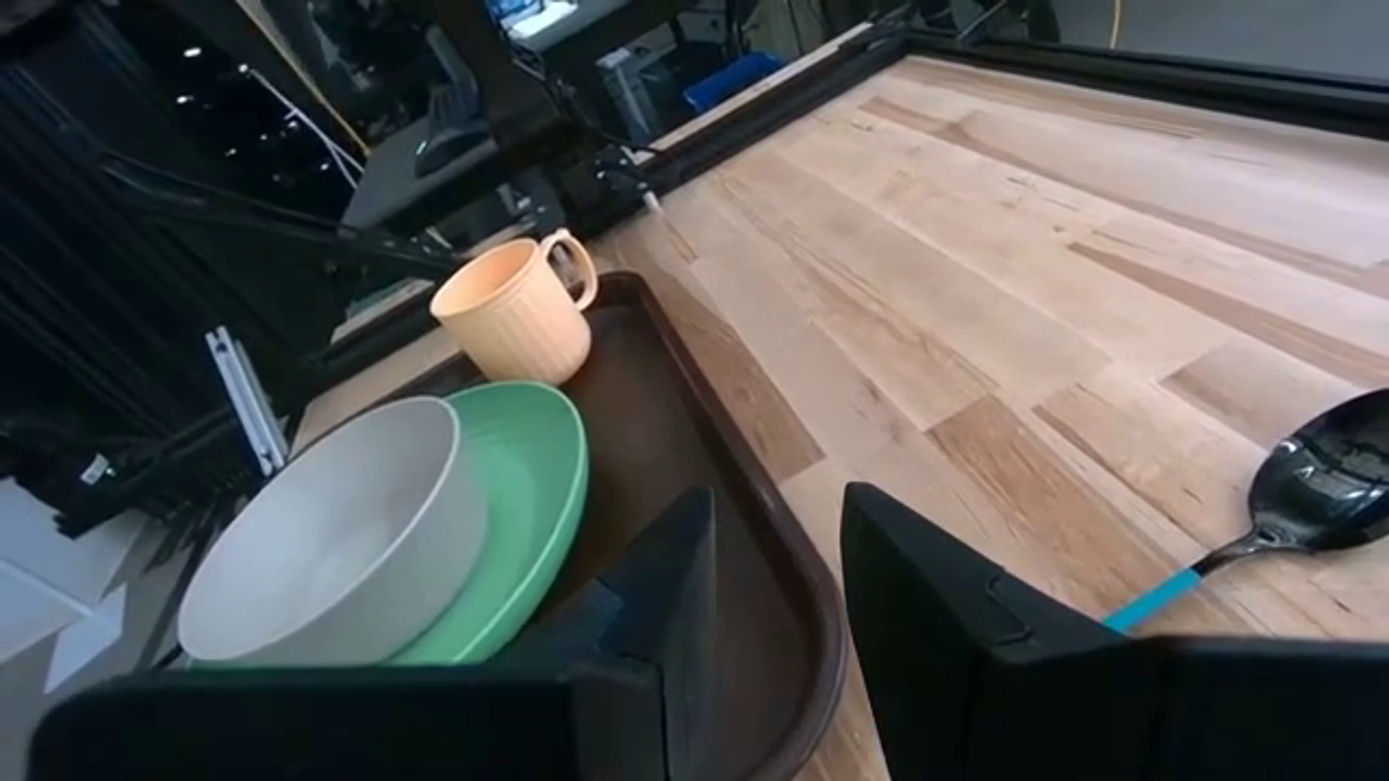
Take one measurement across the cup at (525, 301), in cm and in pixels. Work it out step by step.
Real span ~ 11.4 cm
Endpoints: (484, 253), (581, 365)
Span in the image = sqrt((581 - 484)**2 + (365 - 253)**2) = 148 px
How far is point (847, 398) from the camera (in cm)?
38.2
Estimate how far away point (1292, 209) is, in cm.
34.0
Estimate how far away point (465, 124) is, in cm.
109.7
